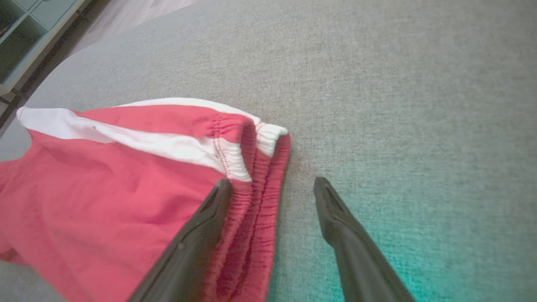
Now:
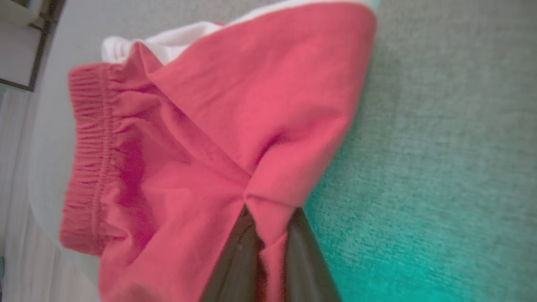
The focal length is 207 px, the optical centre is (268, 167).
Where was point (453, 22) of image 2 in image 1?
[283, 82]
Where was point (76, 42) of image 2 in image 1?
[47, 104]
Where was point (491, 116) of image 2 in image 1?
[302, 123]
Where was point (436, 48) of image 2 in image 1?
[276, 95]
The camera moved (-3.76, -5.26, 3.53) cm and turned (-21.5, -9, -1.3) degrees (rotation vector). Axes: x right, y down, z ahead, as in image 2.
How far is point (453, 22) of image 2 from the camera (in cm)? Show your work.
Same point in image 1: (283, 82)
Lens distortion: too large to triangulate
Depth by eye ≈ 7.4 cm
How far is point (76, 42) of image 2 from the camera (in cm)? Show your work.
Same point in image 1: (47, 104)
Lens distortion: too large to triangulate
Depth by eye ≈ 25.4 cm
